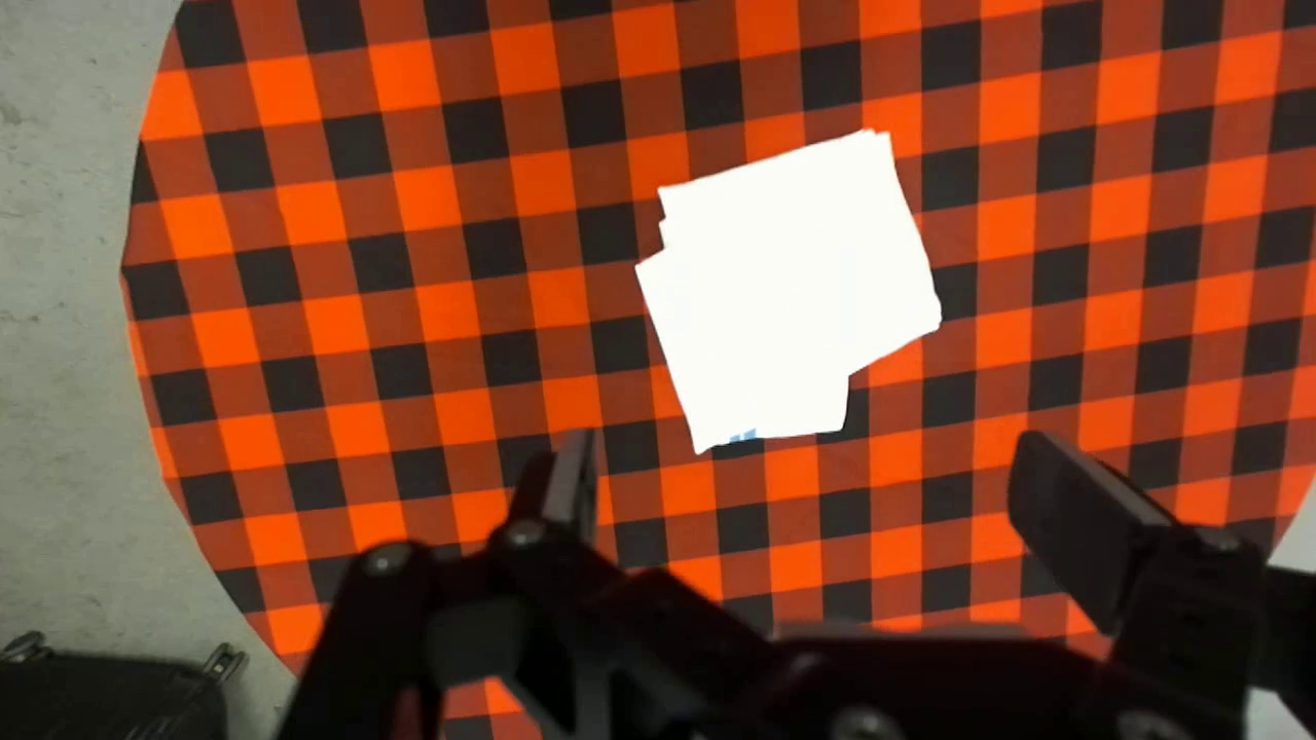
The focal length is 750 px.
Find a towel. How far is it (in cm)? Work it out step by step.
Pixel: (791, 288)
Endpoints: (752, 163), (829, 432)
Apparent size = √((829 − 752)² + (432 − 163)²) = 280 px
Actual size ≈ 20.9 cm
Depth = focal length × actual size ÷ apparent size = 750 × 20.9 ÷ 280 = 56.0 cm
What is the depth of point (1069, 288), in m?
0.553
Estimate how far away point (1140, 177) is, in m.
0.532
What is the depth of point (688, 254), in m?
0.542
